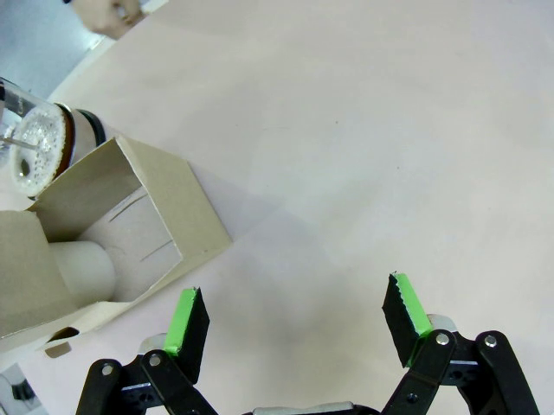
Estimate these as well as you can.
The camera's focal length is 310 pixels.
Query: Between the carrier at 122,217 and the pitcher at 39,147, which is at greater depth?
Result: carrier
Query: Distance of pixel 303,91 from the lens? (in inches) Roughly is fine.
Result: 10
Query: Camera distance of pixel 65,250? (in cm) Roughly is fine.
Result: 21
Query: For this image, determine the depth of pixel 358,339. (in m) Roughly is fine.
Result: 0.23
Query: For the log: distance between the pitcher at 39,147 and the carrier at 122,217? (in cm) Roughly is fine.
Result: 10
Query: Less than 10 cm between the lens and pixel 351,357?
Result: Nope.
